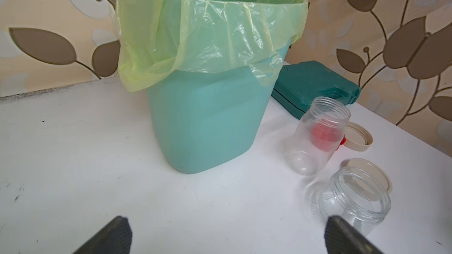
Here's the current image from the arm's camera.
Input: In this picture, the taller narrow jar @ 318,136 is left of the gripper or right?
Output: right
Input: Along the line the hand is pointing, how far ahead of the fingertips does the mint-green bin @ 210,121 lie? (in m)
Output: 0.176
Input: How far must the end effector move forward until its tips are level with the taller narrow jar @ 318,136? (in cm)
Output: 21.6
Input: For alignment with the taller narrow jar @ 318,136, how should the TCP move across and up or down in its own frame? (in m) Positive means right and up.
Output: [0.149, -0.092]
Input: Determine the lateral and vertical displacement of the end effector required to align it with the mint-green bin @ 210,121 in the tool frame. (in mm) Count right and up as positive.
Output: [-25, -45]
